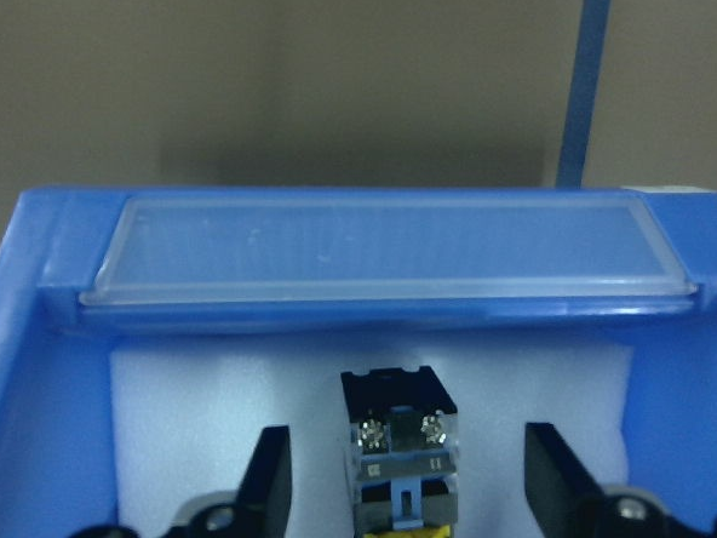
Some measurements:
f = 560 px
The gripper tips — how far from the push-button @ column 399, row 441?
The gap is 0.7cm.

